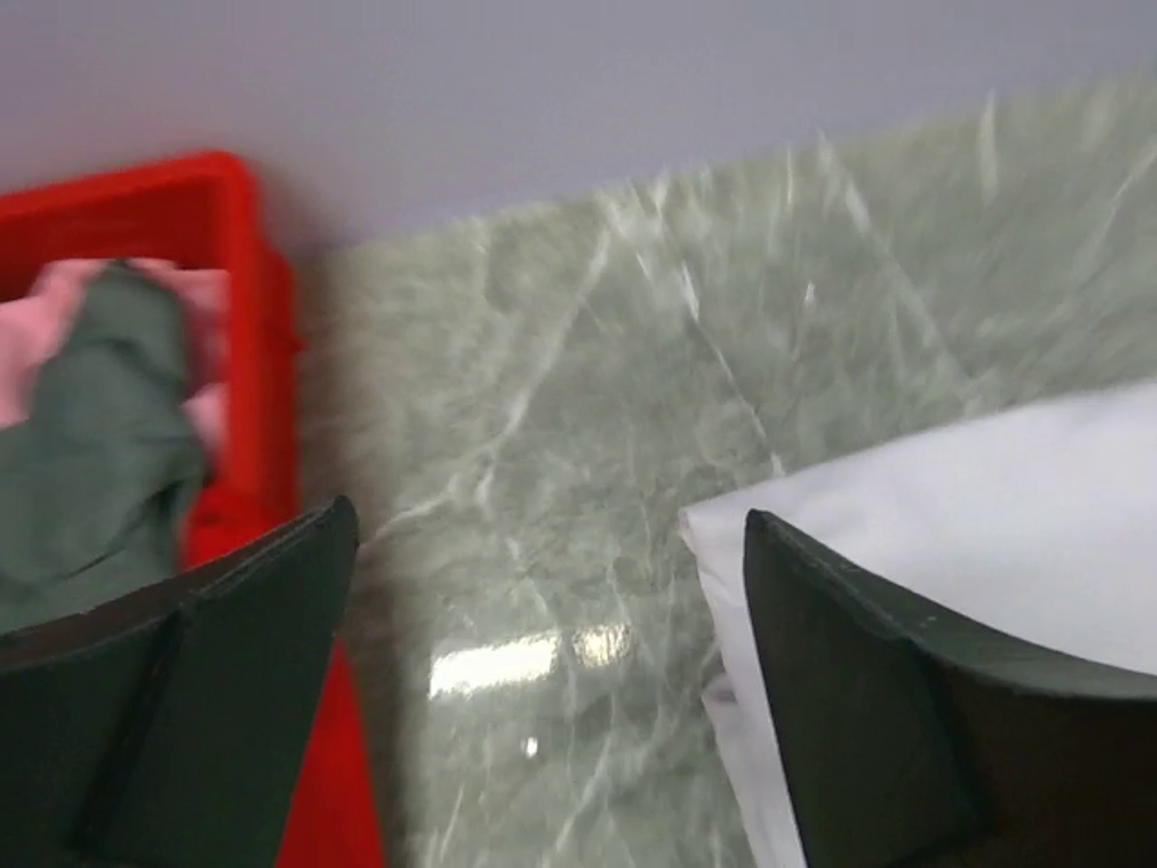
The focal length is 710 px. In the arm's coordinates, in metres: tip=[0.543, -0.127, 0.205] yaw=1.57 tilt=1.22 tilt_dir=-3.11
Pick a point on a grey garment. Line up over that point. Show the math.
Grey garment: pixel (105, 462)
Spot straight below the gripper: (602, 611)
Error right in the picture ≈ -0.196 m
Error up in the picture ≈ 0.050 m
Picture right, in the arm's axes = (cos(yaw), sin(yaw)) = (cos(1.57), sin(1.57)) = (0.001, 1.000)
Picture up, in the arm's axes = (-sin(yaw), cos(yaw)) = (-1.000, 0.001)
Move = error right × picture right + error up × picture up = -0.196 × (0.001, 1.000) + 0.050 × (-1.000, 0.001) = (-0.050, -0.196) m
Goal = tip + move = (0.543, -0.127) + (-0.050, -0.196) = (0.493, -0.323) m
Distance to move = √((-0.050)² + (-0.196)²) = 0.202 m
Lined up to begin with (within 0.02 m)? 0.202 ≥ 0.02, so no
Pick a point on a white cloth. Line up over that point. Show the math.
White cloth: pixel (1015, 516)
Spot straight below the gripper: (602, 611)
Error right in the picture ≈ 0.186 m
Error up in the picture ≈ 0.041 m
Picture right, in the arm's axes = (cos(yaw), sin(yaw)) = (cos(1.57), sin(1.57)) = (0.001, 1.000)
Picture up, in the arm's axes = (-sin(yaw), cos(yaw)) = (-1.000, 0.001)
Move = error right × picture right + error up × picture up = 0.186 × (0.001, 1.000) + 0.041 × (-1.000, 0.001) = (-0.041, 0.186) m
Goal = tip + move = (0.543, -0.127) + (-0.041, 0.186) = (0.502, 0.059) m
Distance to move = √((-0.041)² + 0.186²) = 0.190 m
Lined up to begin with (within 0.02 m)? 0.190 ≥ 0.02, so no
